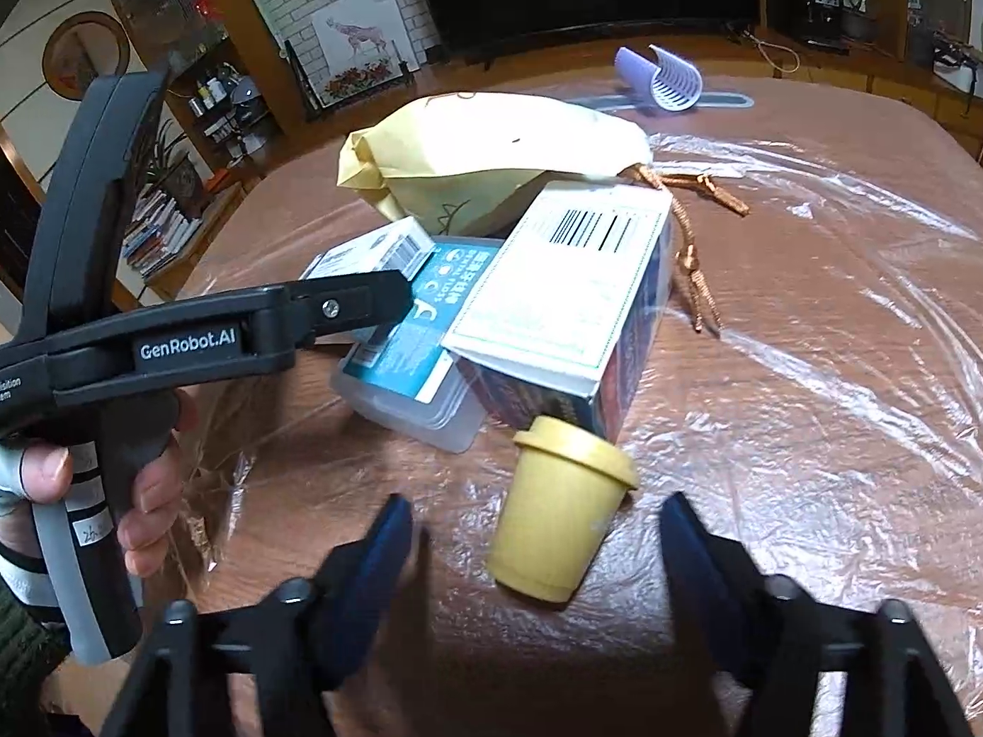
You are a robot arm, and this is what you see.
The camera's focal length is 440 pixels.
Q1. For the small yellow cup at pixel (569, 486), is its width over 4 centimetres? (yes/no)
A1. No.

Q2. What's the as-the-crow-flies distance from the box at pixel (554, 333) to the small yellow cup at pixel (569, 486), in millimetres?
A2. Roughly 38 millimetres.

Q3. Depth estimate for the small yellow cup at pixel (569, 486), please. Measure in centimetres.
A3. Roughly 10 centimetres.

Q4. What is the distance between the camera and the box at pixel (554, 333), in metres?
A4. Roughly 0.11 metres.

